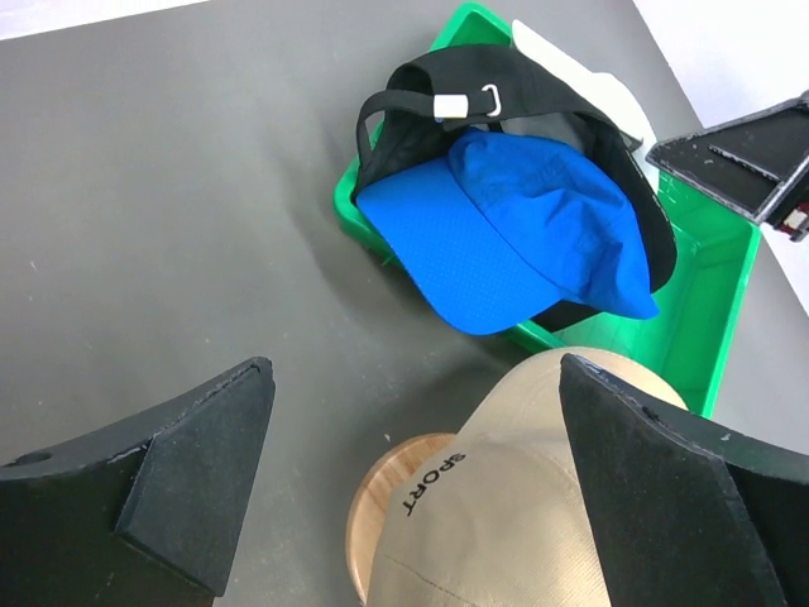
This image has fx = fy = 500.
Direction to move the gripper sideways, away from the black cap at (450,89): left.
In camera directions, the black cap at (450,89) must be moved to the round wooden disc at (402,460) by 3.2cm left, 25.9cm down and 6.1cm forward.
